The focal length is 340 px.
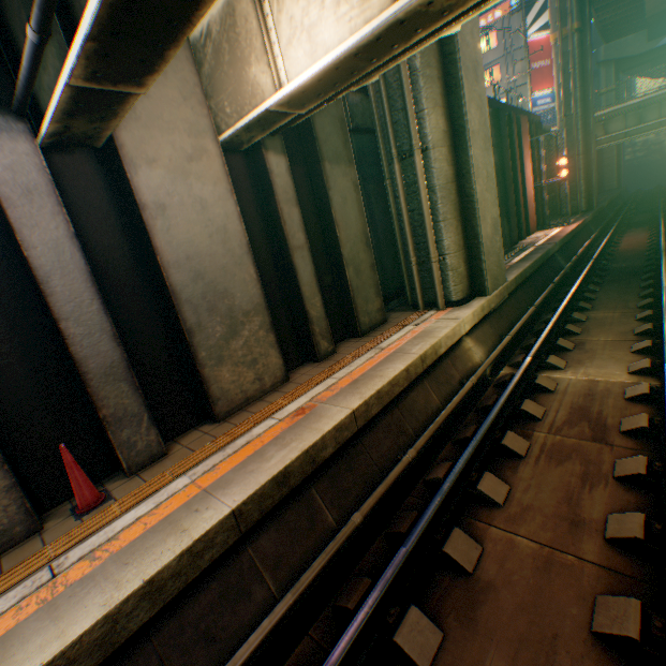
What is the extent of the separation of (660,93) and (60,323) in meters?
32.1

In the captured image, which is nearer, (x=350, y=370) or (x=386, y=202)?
(x=350, y=370)

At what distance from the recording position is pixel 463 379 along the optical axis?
7016 millimetres

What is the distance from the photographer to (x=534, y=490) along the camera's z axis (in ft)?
14.0

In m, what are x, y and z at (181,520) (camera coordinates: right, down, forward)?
(-1.53, 1.90, 3.48)

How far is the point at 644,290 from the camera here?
10078mm

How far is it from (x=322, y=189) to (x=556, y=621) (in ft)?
24.0

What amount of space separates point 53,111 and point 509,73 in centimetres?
4172

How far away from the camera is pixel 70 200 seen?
14.2ft

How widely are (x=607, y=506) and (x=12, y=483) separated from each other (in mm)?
6531

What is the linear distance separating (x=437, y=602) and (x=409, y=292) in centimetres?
772

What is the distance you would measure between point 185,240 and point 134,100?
5.89ft

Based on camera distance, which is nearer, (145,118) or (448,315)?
(145,118)

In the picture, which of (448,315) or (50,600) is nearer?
(50,600)

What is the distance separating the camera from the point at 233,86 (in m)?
5.03

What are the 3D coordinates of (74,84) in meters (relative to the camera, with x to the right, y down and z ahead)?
(-2.28, -2.20, 3.04)

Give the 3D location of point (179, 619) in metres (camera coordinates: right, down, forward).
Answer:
(-1.37, 2.56, 3.07)

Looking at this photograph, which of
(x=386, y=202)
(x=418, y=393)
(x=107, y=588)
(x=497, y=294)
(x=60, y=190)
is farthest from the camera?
(x=386, y=202)

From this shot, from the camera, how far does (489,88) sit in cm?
3404

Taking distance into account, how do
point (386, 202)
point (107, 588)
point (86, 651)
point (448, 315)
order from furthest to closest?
point (386, 202)
point (448, 315)
point (107, 588)
point (86, 651)

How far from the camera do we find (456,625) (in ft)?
10.2

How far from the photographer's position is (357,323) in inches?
312

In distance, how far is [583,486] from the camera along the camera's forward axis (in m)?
4.17
